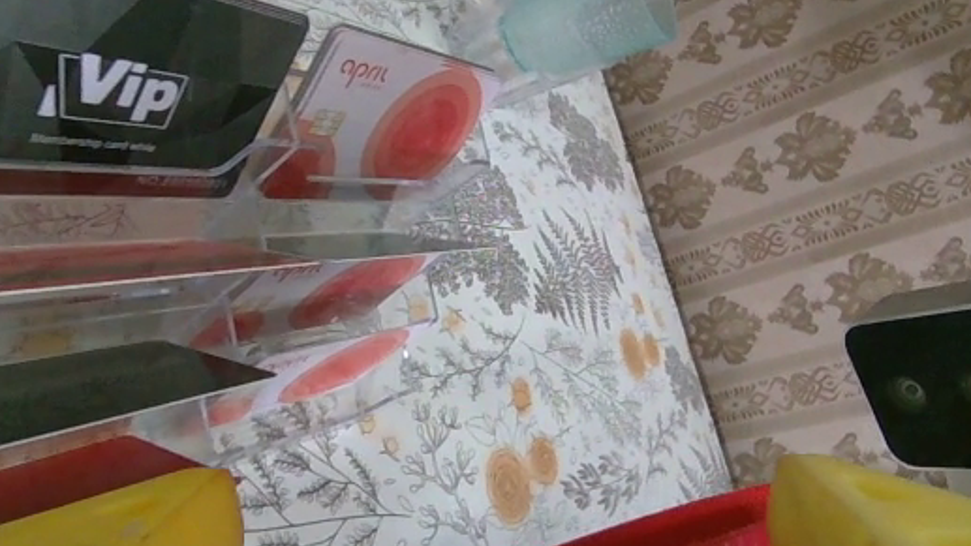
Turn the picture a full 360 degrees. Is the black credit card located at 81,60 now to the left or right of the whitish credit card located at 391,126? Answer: left
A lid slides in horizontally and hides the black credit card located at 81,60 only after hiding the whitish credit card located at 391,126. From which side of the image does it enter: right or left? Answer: right
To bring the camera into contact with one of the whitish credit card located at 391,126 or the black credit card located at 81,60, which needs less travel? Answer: the black credit card
